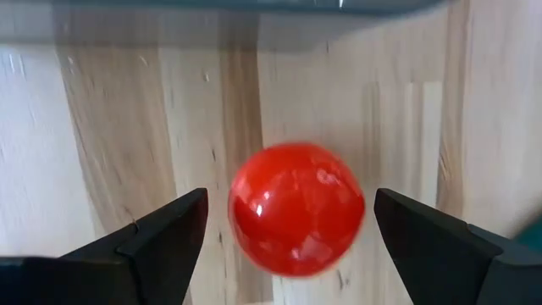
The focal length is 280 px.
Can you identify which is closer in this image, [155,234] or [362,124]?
[155,234]

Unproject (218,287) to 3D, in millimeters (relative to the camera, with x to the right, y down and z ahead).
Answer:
(-29, 72, 148)

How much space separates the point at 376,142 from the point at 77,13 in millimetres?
148

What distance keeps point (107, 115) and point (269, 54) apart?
3.17 inches

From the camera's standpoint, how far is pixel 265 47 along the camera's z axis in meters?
0.124

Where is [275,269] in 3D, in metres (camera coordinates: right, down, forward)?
(0.001, 0.043, 0.102)

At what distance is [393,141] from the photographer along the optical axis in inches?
5.34

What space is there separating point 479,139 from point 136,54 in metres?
0.171

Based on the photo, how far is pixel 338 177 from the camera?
0.329ft

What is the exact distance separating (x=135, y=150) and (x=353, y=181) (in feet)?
0.332

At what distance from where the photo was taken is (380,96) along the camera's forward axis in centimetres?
13.1

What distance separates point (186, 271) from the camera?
86mm

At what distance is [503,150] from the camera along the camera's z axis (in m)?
0.139

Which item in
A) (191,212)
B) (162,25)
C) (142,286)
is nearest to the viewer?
(142,286)

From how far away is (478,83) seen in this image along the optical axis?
0.132 meters

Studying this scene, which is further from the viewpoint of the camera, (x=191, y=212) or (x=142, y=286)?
(x=191, y=212)

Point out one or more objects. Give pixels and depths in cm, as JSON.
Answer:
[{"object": "red ball", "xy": [295, 208], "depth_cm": 9.5}]

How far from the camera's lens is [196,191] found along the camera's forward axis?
0.101m
